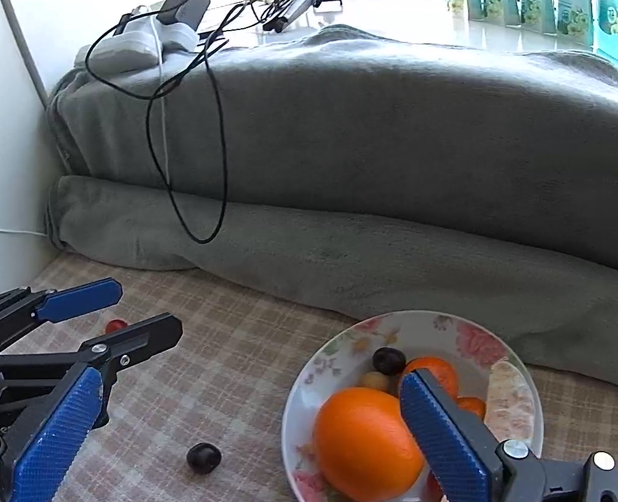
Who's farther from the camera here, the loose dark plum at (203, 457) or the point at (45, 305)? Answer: loose dark plum at (203, 457)
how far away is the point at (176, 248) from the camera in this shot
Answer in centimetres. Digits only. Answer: 35.7
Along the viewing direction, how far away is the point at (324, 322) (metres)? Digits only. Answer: 0.321
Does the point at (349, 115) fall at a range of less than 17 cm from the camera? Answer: no
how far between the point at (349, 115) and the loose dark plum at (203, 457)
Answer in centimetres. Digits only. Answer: 26.4
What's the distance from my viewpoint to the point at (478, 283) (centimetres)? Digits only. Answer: 26.7
